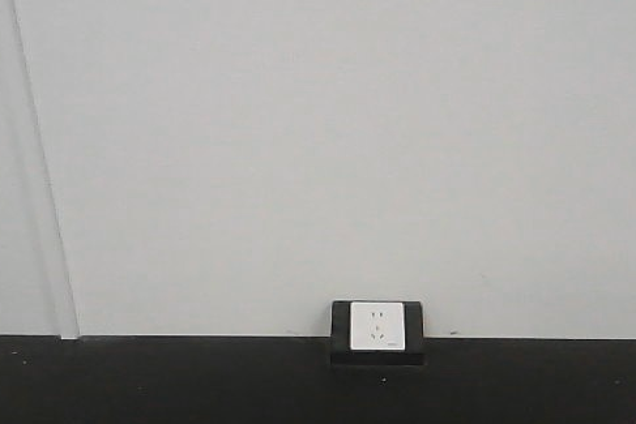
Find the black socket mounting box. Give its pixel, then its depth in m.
(414, 354), 0.991 m
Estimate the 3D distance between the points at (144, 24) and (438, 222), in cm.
50.5
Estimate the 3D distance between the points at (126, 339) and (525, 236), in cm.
67.5
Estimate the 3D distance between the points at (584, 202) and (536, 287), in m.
0.15
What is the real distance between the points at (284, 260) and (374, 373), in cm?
23.1
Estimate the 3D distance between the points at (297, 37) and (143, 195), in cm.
33.2
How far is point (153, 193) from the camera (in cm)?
98.1
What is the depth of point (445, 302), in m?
1.05
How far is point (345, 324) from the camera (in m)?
1.02
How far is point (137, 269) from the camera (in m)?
1.03
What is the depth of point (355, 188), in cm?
97.6
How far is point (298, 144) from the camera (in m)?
0.95
